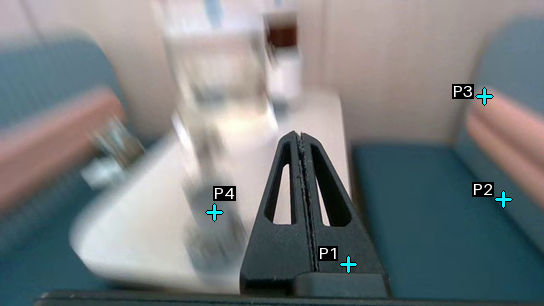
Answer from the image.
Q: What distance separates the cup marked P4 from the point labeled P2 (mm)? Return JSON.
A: {"value_mm": 1135}
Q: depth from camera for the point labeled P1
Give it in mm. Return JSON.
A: {"value_mm": 70}
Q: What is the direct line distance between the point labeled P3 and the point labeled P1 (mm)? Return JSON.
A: {"value_mm": 1319}
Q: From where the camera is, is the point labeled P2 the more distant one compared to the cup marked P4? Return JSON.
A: {"value": true}
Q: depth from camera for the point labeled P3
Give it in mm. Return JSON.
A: {"value_mm": 1069}
